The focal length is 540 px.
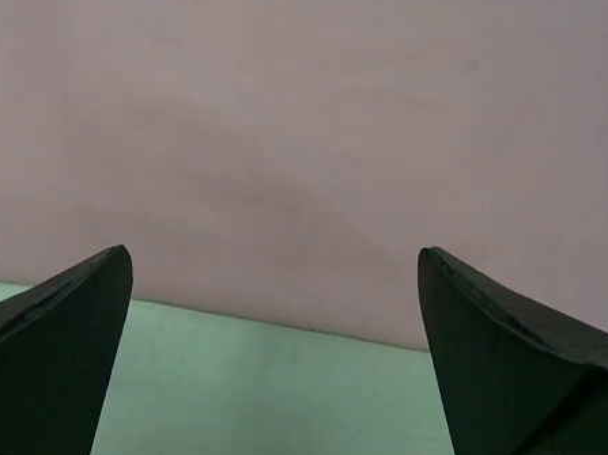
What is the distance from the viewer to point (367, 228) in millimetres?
278

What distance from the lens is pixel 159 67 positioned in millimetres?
259

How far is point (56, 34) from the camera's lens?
0.245 metres

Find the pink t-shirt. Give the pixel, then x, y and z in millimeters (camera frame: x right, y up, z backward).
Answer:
[310,68], at (4, 86, -286)

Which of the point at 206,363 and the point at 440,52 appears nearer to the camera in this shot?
the point at 206,363

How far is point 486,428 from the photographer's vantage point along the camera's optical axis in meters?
0.102

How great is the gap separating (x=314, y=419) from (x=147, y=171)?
0.138 meters

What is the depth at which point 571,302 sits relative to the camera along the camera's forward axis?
12.19 inches

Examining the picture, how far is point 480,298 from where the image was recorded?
0.105m

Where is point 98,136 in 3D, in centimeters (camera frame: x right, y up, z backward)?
(-9.5, 4.2, -24.3)

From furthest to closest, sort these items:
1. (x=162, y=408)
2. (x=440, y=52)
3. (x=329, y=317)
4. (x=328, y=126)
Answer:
(x=440, y=52) > (x=328, y=126) > (x=329, y=317) > (x=162, y=408)

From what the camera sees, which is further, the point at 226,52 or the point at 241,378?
the point at 226,52

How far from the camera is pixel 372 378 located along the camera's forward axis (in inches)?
10.34

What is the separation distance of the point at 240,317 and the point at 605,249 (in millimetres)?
227

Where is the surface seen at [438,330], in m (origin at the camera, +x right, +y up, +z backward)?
(0.033, -0.025, -0.134)

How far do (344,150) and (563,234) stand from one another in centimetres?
14.3

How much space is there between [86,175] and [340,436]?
6.56 inches

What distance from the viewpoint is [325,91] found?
0.939ft
